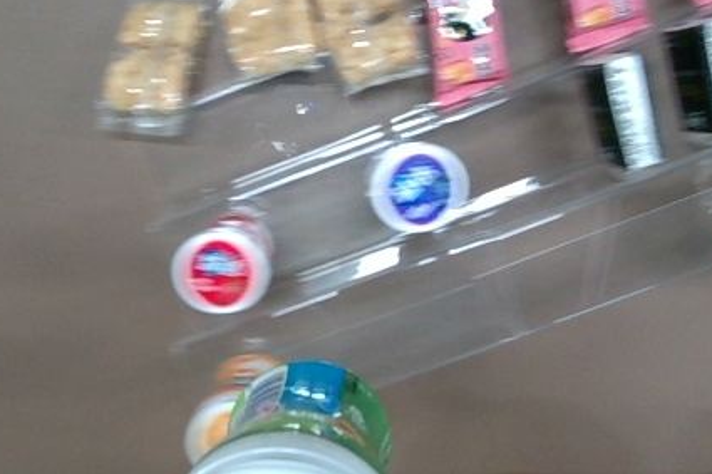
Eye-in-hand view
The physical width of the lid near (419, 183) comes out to 61 mm.
